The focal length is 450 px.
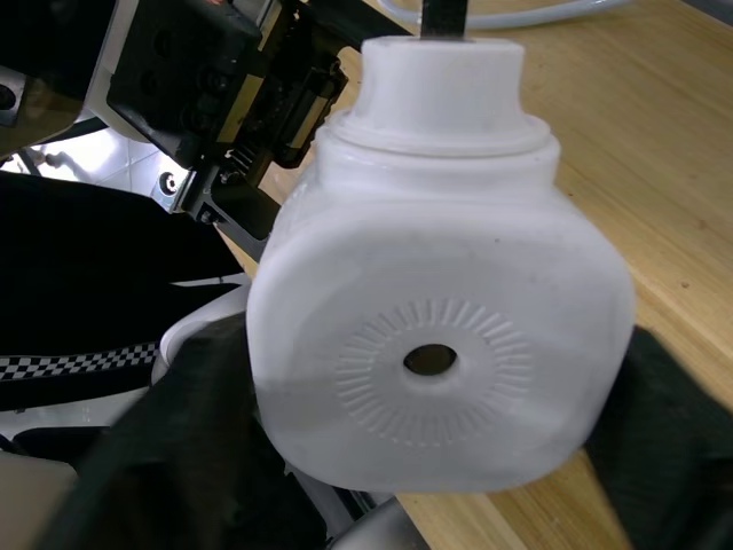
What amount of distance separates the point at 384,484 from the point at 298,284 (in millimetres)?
45

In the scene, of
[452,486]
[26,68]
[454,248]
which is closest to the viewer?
[454,248]

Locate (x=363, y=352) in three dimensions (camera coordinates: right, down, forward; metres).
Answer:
(0.000, 0.013, 0.072)

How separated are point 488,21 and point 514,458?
0.750ft

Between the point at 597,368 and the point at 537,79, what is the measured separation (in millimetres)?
193

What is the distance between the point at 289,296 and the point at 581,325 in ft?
0.14

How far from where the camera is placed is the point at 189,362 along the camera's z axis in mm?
73

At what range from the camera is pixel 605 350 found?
69 mm

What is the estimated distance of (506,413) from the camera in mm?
76

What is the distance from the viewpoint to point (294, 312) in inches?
2.63

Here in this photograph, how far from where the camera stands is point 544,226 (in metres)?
0.06

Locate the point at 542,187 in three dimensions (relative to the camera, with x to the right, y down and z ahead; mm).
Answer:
(26, -13, 66)

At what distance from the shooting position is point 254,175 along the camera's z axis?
0.14 m

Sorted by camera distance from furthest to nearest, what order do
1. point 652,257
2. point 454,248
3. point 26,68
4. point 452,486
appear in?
point 652,257 → point 26,68 → point 452,486 → point 454,248

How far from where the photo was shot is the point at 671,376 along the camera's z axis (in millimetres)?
68

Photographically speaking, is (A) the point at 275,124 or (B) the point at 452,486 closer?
(B) the point at 452,486

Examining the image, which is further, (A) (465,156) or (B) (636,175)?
(B) (636,175)

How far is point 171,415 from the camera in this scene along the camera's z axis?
63 mm

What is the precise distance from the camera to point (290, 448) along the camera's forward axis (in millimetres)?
80

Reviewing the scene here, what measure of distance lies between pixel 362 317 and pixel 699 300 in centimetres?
17.5

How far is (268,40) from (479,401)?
98 millimetres

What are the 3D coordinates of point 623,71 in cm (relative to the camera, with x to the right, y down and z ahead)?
(11.7, -9.1, 20.0)

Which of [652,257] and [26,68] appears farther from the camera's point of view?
[652,257]
